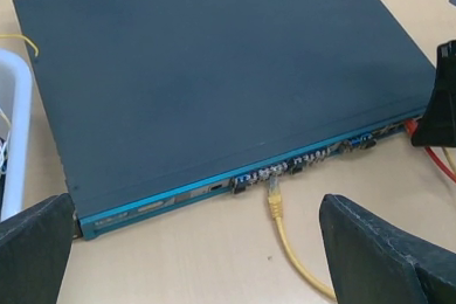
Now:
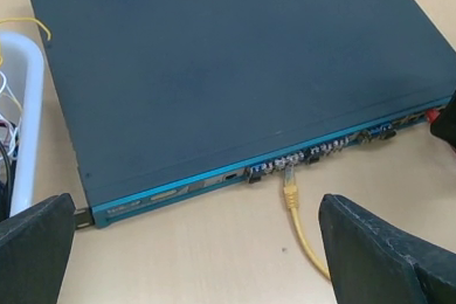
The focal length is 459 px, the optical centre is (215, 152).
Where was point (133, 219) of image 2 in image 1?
[121, 230]
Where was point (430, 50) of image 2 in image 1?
[408, 62]
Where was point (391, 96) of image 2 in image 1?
[370, 107]
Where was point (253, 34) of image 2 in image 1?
[236, 48]
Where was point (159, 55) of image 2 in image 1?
[145, 69]
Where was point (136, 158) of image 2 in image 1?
[123, 170]
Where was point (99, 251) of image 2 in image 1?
[88, 263]
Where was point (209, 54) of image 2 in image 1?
[194, 68]
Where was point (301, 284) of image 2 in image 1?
[286, 292]
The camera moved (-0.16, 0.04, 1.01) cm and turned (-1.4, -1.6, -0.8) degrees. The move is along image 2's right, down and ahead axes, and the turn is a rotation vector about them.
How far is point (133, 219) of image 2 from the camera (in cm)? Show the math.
In image 1: (121, 230)
Lens distortion: small
Without the rotation = (121, 230) rotated by (1.4, 1.6, 0.8) degrees = (134, 217)
Disparity in y = 217 - 219 = -2 px, too small to triangulate
Depth by eye ≈ 42.6 cm
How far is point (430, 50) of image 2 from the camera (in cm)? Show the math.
In image 1: (408, 62)
Lens distortion: small
Without the rotation = (408, 62) rotated by (1.4, 1.6, 0.8) degrees = (426, 52)
Disparity in x = 426 - 430 = -4 px, too small to triangulate
Depth by eye ≈ 51.9 cm
